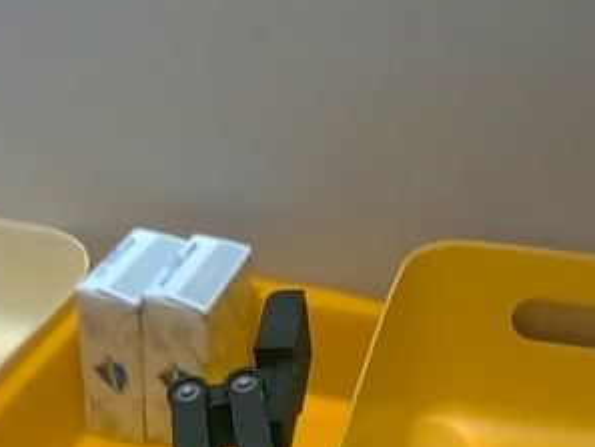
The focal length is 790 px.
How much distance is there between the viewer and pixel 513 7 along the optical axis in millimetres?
354

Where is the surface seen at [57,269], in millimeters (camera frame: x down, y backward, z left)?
(27, -513, 144)

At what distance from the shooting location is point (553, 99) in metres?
0.370

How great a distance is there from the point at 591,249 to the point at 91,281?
258mm

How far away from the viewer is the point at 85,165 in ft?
1.580

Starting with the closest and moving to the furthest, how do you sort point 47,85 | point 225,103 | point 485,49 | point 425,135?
point 485,49 < point 425,135 < point 225,103 < point 47,85

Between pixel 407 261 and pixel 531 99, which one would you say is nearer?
pixel 531 99

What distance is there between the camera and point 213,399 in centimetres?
15.3

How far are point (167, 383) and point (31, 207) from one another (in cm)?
15.6

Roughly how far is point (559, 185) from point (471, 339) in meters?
0.105

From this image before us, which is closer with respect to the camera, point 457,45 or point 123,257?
point 457,45

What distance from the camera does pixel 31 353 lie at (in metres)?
0.423

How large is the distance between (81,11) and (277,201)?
0.145 m

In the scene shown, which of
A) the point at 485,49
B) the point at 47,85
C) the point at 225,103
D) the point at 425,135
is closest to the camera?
the point at 485,49

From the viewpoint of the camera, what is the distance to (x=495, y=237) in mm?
418

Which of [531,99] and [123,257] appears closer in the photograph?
[531,99]

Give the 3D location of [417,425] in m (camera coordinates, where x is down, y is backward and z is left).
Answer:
(0.115, -0.456, -0.069)

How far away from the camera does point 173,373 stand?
0.424m

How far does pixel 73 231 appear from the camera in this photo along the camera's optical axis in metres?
0.510

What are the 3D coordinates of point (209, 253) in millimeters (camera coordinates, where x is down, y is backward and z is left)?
(15, -435, 45)

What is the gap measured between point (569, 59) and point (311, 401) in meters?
0.253

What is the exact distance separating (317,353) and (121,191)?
149 mm

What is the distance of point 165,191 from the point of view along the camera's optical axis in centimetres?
47.2
